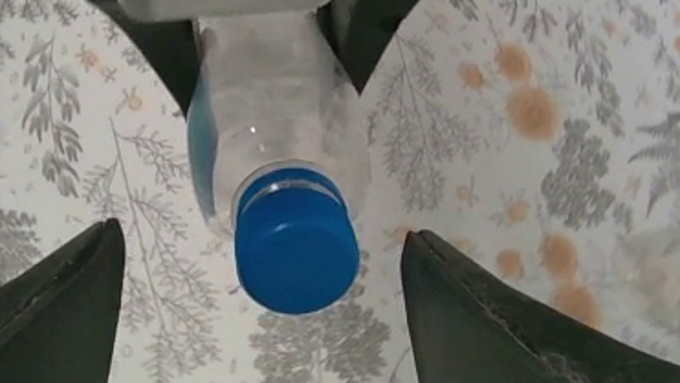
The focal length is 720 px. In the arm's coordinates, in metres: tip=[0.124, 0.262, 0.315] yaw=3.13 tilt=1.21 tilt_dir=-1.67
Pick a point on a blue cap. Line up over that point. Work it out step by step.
Blue cap: pixel (296, 248)
Spot straight below the gripper: (241, 263)
Offset right in the image: about 0.012 m
Offset up in the image: about 0.003 m
Image right, in the arm's axes = (cos(yaw), sin(yaw)) = (cos(3.13), sin(3.13)) = (-1.000, 0.012)
Image up, in the arm's axes = (-sin(yaw), cos(yaw)) = (-0.012, -1.000)
Move = offset right * image right + offset up * image up = 0.012 * (-1.000, 0.012) + 0.003 * (-0.012, -1.000) = (-0.012, -0.003) m
Goal = tip + move = (0.124, 0.262) + (-0.012, -0.003) = (0.112, 0.259) m
Distance to move = sqrt((-0.012)^2 + (-0.003)^2) = 0.012 m
Lined up to begin with (within 0.02 m)? 0.012 < 0.02, so yes
